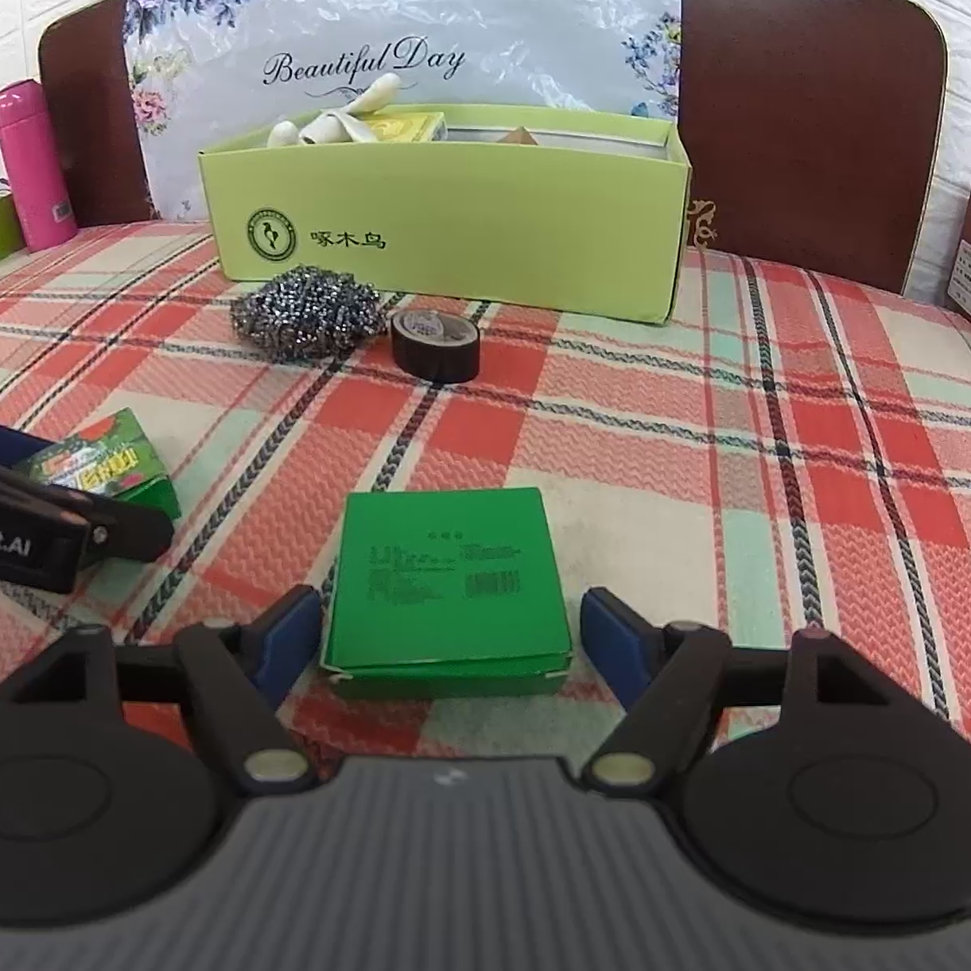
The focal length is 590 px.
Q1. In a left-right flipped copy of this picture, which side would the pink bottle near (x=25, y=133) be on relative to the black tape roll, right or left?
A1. Right

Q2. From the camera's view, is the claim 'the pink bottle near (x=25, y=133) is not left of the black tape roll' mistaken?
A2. Yes

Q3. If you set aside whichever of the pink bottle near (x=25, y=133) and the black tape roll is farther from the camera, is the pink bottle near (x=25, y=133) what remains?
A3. No

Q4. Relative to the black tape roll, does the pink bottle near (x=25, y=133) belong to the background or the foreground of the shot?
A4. The background

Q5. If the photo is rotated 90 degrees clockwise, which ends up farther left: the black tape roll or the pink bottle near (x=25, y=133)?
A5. The black tape roll

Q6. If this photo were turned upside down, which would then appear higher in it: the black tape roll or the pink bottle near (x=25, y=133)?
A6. The black tape roll

